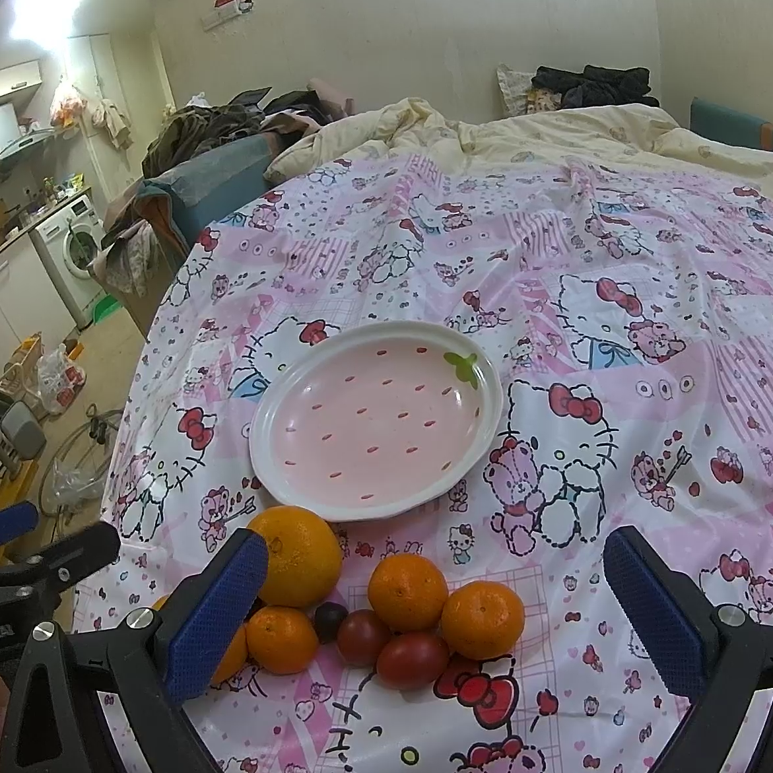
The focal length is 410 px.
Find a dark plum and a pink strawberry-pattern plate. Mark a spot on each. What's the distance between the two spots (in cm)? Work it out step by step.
Dark plum: pixel (329, 621), depth ≈ 20.6 cm
Pink strawberry-pattern plate: pixel (372, 426), depth ≈ 32.4 cm
Offset across the image ≈ 10.9 cm
Depth offset = 32.4 - 20.6 = 11.8 cm
Distance = sqrt(offset across the image^2 + depth offset^2) = sqrt(10.9^2 + 11.8^2) = 16.1 cm
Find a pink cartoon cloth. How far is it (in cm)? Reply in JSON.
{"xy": [717, 406], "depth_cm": 26.8}
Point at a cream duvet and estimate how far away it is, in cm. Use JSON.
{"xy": [583, 134], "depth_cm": 96.6}
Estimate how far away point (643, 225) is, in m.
0.475
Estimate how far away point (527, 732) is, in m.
0.145
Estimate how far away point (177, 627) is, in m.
0.061
